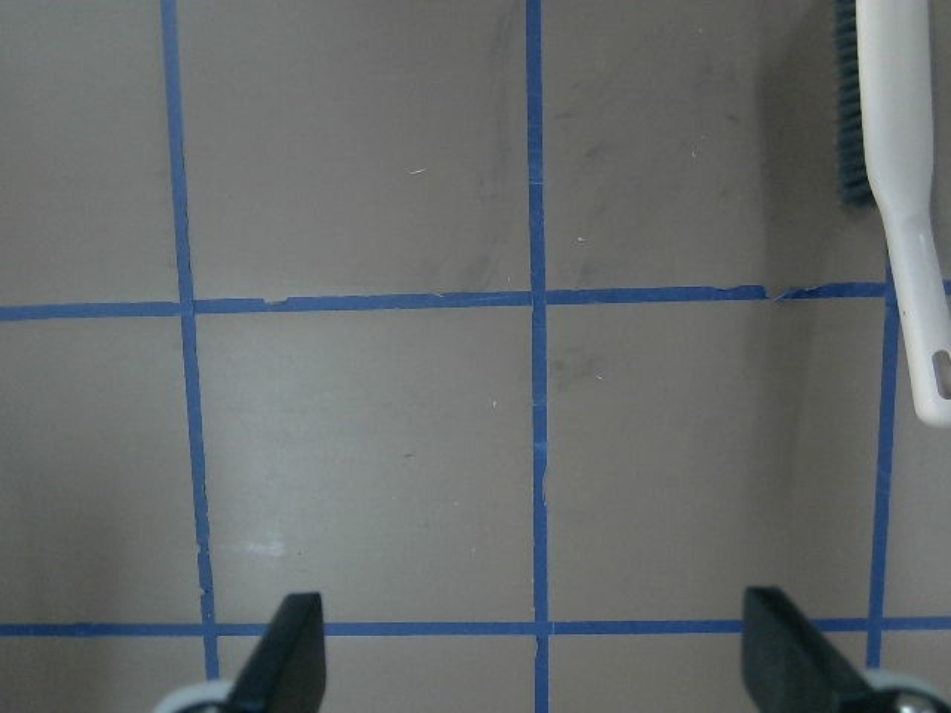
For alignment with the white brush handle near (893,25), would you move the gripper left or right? I'm going with right.
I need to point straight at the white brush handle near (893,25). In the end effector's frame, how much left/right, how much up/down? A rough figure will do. It's 9 inches right and 9 inches up in the gripper's frame.
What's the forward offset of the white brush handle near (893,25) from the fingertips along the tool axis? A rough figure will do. Approx. 10 inches.
